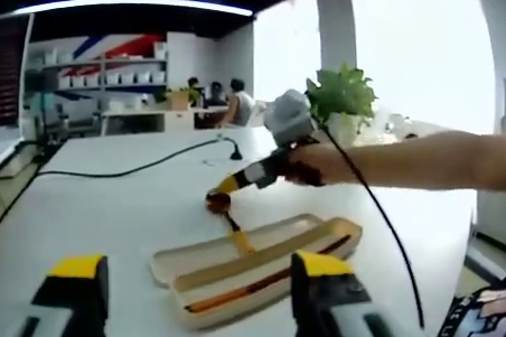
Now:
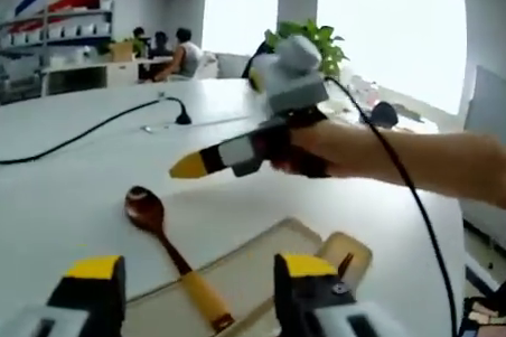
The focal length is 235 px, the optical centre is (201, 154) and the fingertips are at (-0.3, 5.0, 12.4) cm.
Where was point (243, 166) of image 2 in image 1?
[261, 181]
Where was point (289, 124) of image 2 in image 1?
[288, 150]
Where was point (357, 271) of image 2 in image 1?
[350, 247]
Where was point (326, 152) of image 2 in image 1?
[318, 166]
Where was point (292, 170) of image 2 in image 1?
[300, 181]
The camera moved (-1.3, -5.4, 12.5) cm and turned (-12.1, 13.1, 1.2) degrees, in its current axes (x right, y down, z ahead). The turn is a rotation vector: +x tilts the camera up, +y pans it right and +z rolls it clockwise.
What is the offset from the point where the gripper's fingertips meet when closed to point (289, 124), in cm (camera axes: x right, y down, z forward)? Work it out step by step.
In image 1: (288, 150)
Lens distortion: too large to triangulate
Depth ≈ 20.0 cm
Right of the camera ≈ 8.0 cm
Down from the camera ≈ -2.6 cm
From the fingertips = (right, down, depth) - fingertips = (8.0, -2.6, 20.0) - (-0.3, 5.0, 12.4) = (8.3, -7.6, 7.6) cm
Between the fingers? no
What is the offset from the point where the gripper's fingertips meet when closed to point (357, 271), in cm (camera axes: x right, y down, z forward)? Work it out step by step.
In image 1: (350, 247)
Lens distortion: too large to triangulate
Depth ≈ 15.8 cm
Right of the camera ≈ 14.3 cm
Down from the camera ≈ 10.7 cm
From the fingertips = (right, down, depth) - fingertips = (14.3, 10.7, 15.8) - (-0.3, 5.0, 12.4) = (14.6, 5.7, 3.4) cm
Between the fingers? no
